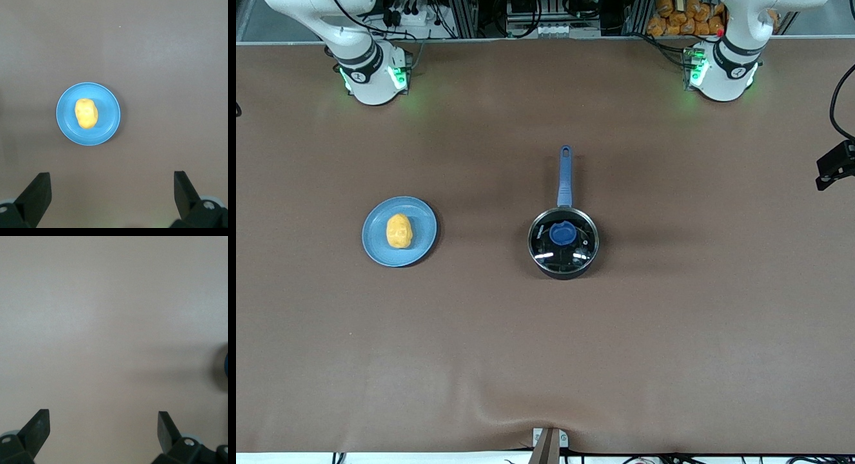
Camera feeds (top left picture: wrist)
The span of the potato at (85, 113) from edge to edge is 64 mm.
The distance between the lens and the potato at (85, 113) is 606 mm.
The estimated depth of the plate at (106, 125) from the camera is 654 mm.
